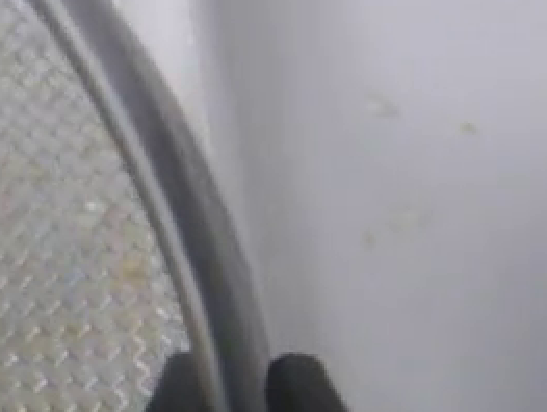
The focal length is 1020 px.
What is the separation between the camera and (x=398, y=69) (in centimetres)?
18.3

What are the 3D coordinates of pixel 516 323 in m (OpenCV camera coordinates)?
(0.042, 0.020, 0.181)

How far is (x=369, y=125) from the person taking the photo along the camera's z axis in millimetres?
184

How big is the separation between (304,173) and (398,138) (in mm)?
18

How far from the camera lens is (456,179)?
0.597ft

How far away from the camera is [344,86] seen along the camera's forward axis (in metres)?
0.185

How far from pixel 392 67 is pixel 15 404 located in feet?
0.284

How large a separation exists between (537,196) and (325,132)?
1.51 inches

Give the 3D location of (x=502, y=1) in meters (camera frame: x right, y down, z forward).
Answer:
(0.040, -0.035, 0.180)

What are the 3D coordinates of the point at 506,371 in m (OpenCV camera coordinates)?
(0.041, 0.029, 0.181)

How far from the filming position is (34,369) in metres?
0.152

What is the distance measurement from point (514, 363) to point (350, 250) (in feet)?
0.113

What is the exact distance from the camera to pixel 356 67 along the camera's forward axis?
0.604ft

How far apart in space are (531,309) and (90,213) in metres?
0.079

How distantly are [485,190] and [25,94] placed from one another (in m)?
0.081

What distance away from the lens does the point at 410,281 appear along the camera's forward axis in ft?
0.601

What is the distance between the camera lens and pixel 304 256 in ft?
0.610

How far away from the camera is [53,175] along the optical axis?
0.152 m
